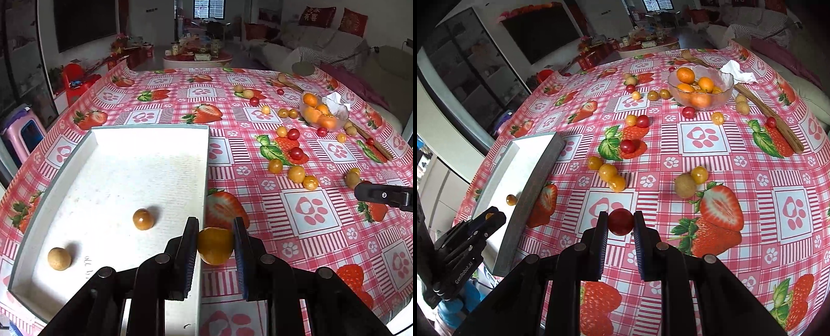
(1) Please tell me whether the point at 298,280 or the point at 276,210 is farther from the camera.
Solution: The point at 276,210.
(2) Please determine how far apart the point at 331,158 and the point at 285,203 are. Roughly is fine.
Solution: Around 0.16 meters.
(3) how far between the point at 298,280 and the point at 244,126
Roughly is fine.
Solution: Around 0.32 meters.
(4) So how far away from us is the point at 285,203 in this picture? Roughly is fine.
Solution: Around 0.22 meters.
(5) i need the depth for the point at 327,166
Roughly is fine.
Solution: Around 0.27 meters.
